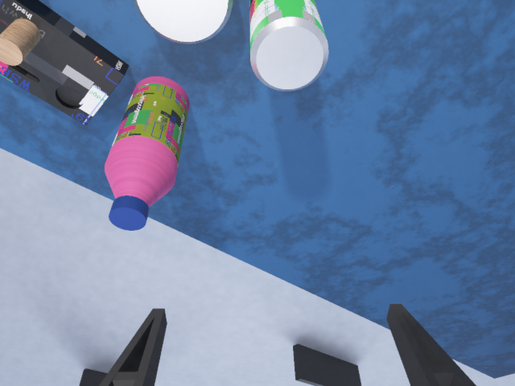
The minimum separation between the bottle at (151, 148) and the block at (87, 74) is 1.8 cm.
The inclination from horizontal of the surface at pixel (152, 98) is 90 degrees.
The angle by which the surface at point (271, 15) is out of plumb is 0 degrees.
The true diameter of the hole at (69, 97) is 2.8 cm.
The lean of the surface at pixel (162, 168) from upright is 28 degrees.
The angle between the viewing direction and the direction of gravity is 47 degrees.
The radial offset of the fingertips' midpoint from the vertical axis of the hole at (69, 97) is 23.2 cm.
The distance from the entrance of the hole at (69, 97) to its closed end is 0.6 cm.
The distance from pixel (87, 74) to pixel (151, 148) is 12.3 cm.
